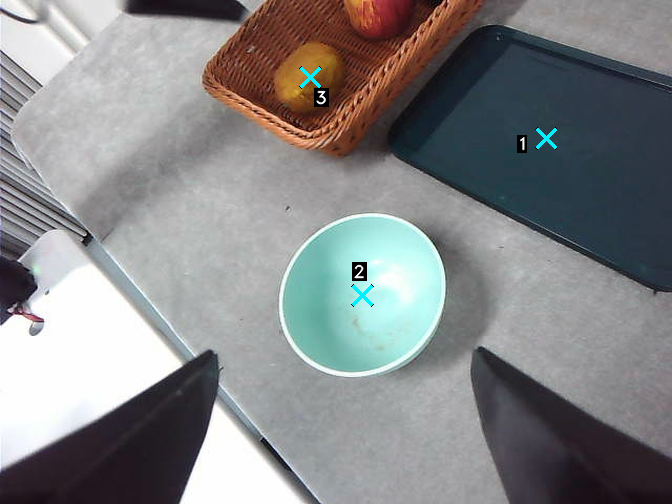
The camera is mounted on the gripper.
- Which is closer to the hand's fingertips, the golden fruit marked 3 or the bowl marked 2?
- The bowl.
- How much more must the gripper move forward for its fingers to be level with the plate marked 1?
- About 28.9 cm.
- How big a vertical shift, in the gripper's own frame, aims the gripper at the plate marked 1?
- Up: 1.8 cm.
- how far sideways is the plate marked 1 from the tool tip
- Right: 16.4 cm.
